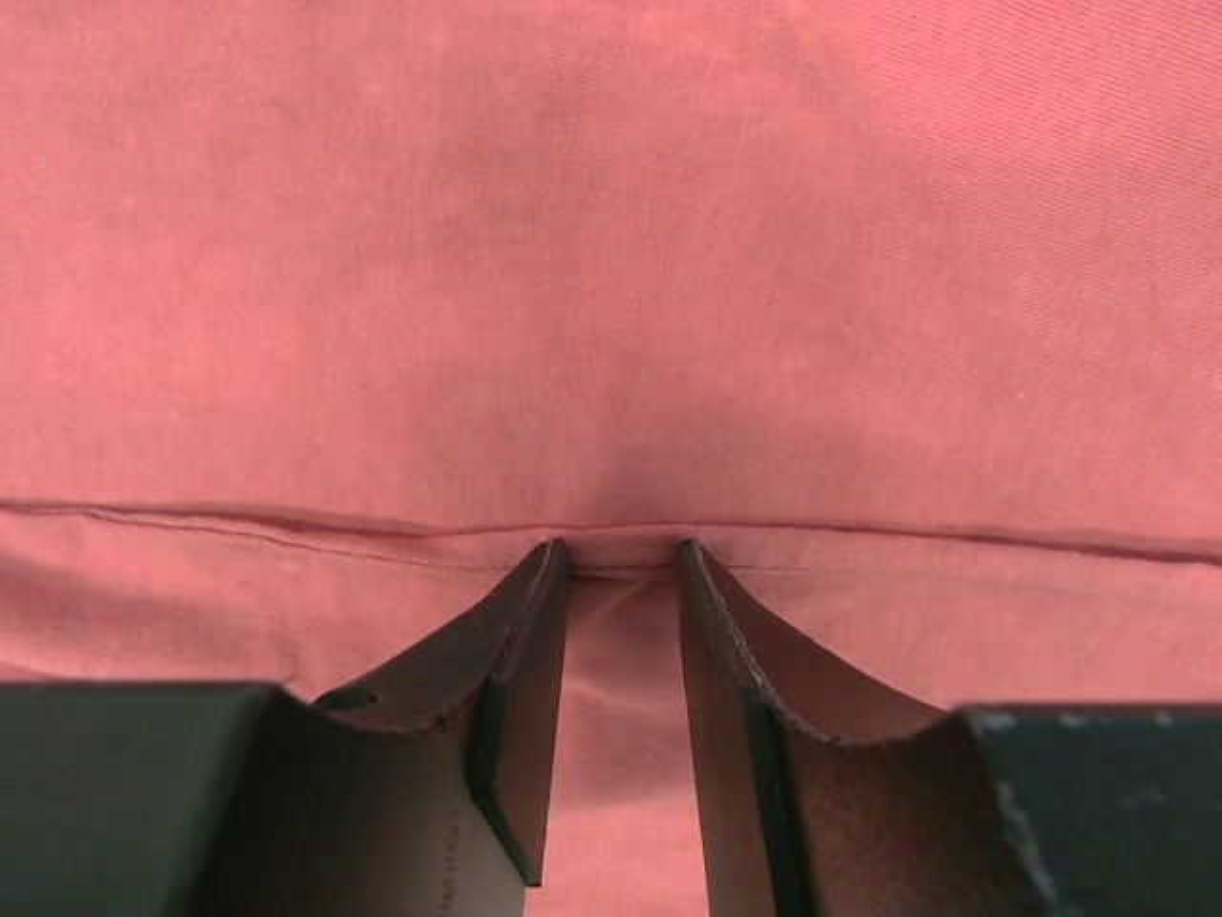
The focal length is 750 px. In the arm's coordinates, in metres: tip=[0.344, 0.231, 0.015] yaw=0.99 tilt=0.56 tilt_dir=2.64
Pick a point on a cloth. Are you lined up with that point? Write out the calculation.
Cloth: at (392, 295)
Where the gripper would land: (619, 560)
Error right in the image ~ -0.040 m
Error up in the image ~ 0.052 m
Image right, in the arm's axes = (cos(yaw), sin(yaw)) = (cos(0.99), sin(0.99)) = (0.549, 0.836)
Image up, in the arm's axes = (-sin(yaw), cos(yaw)) = (-0.836, 0.549)
Move = error right * image right + error up * image up = -0.040 * (0.549, 0.836) + 0.052 * (-0.836, 0.549) = (-0.065, -0.005) m
Goal = tip + move = (0.344, 0.231) + (-0.065, -0.005) = (0.279, 0.226) m
Length of the move = sqrt((-0.065)**2 + (-0.005)**2) = 0.065 m
Lined up (within 0.02 m)? 0.065 >= 0.02, so no
